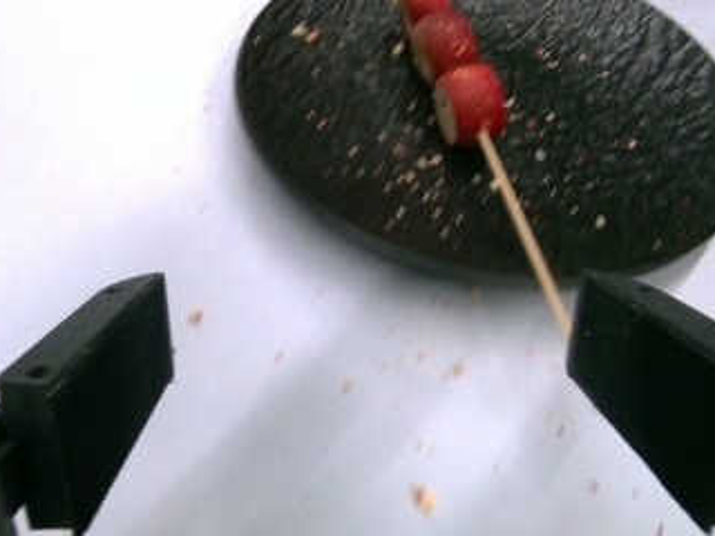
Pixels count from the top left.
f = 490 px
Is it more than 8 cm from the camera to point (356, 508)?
Yes.
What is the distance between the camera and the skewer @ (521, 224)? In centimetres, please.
17.6 cm.
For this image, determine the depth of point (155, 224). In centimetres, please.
18.1 cm from the camera.
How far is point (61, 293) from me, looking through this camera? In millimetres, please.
Around 163 mm.
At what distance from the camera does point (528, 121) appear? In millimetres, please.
Approximately 215 mm.
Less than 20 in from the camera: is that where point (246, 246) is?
Yes.
